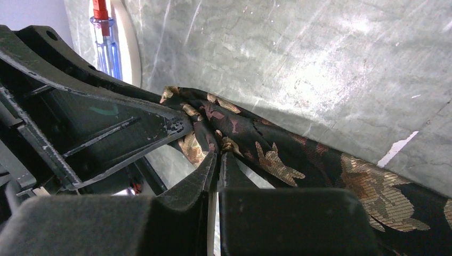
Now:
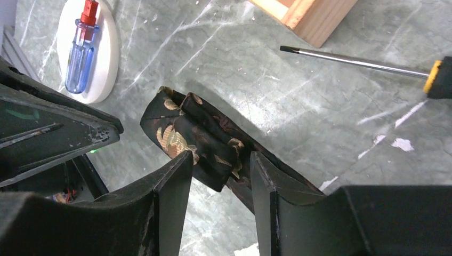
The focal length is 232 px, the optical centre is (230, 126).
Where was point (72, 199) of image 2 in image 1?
[139, 192]
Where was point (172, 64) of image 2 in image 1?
[178, 33]
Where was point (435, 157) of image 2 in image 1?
out of view
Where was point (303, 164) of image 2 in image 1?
[355, 121]
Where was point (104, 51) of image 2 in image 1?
[123, 43]
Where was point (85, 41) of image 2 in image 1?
[104, 37]
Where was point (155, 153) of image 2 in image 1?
hidden
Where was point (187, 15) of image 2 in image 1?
out of view
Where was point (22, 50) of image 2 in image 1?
hidden
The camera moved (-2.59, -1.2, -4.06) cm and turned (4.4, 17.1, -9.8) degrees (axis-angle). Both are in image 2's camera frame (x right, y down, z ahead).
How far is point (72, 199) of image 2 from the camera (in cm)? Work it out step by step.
Match in image 1: (139, 192)
Lens distortion: small
Corrected for the turn = (139, 192) rotated by (-4.4, -17.1, 9.8) degrees = (27, 200)
Disparity in x = 27 − 72 = -45 px
Pixels from centre = 27 − 230 = -203 px
Depth = (focal length × move right − pixels from centre × move ahead) / disparity = (232 × (-2.59) − (-203) × (-4.06)) / (-45) = (-600.88 − 824.18) / (-45) = -1425.06 / (-45) = 31.7 cm
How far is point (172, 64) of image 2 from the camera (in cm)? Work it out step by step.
Match in image 1: (178, 33)
Lens distortion: small
Corrected for the turn = (178, 33) rotated by (-4.4, -17.1, 9.8) degrees = (118, 30)
Disparity in x = 118 − 172 = -54 px
Pixels from centre = 118 − 230 = -112 px
Depth = (focal length × move right − pixels from centre × move ahead) / disparity = (232 × (-2.59) − (-112) × (-4.06)) / (-54) = (-600.88 − 454.72) / (-54) = -1055.6 / (-54) = 19.5 cm
